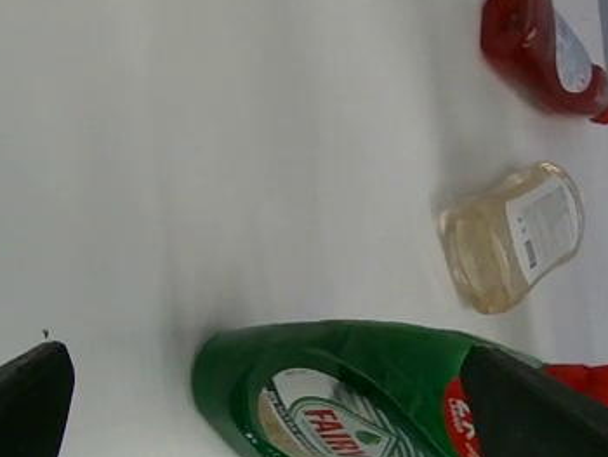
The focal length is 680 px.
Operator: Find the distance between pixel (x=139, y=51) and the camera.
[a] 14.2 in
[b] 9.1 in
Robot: [a] 14.2 in
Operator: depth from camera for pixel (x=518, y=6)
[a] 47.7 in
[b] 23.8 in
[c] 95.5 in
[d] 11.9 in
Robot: [b] 23.8 in
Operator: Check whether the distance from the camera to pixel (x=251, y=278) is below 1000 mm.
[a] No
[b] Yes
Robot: [b] Yes
